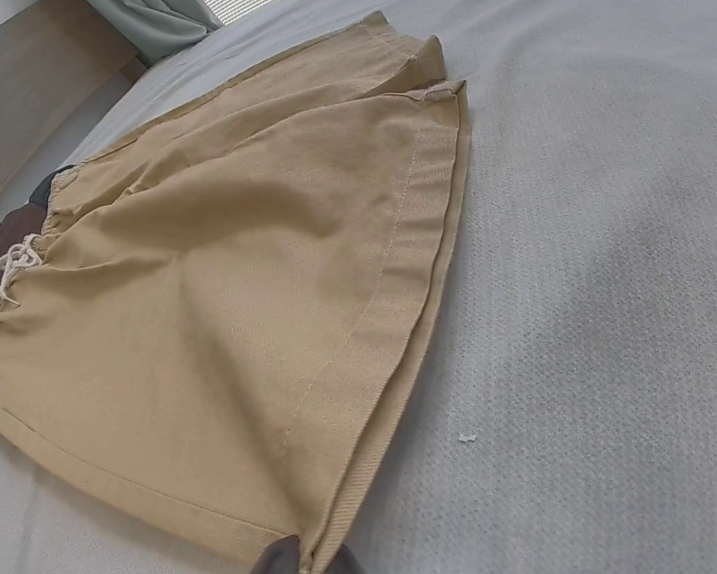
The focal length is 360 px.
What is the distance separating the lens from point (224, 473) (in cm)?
11.0

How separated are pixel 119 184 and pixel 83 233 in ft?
0.229

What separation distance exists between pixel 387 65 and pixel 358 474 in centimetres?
26.2

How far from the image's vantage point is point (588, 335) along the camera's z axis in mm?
103

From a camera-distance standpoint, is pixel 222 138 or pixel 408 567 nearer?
pixel 408 567

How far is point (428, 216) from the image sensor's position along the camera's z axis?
0.461 feet

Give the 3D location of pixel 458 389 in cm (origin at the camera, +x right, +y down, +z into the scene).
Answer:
(3.2, 3.1, 10.8)

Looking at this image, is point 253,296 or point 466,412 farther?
point 253,296

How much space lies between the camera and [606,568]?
0.211 ft

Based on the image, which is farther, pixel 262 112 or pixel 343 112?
pixel 262 112

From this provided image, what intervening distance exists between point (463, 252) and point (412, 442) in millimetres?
73

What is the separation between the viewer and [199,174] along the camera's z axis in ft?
0.641

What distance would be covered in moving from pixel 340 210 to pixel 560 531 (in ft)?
0.469

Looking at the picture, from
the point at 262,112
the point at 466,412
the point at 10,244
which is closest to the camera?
the point at 466,412

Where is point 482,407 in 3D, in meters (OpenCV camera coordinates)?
(0.038, 0.034, 0.101)

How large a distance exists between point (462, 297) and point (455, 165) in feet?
0.216

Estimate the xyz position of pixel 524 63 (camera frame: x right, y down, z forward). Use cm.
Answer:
(10.6, -14.2, 20.7)

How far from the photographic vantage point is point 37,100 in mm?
797

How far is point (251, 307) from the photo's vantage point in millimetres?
149

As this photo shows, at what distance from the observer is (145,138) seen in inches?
14.87

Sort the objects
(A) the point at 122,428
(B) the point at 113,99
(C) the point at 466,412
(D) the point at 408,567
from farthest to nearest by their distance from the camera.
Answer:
1. (B) the point at 113,99
2. (A) the point at 122,428
3. (C) the point at 466,412
4. (D) the point at 408,567

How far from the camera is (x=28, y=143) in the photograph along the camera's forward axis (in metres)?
0.773

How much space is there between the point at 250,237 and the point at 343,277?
0.067 meters
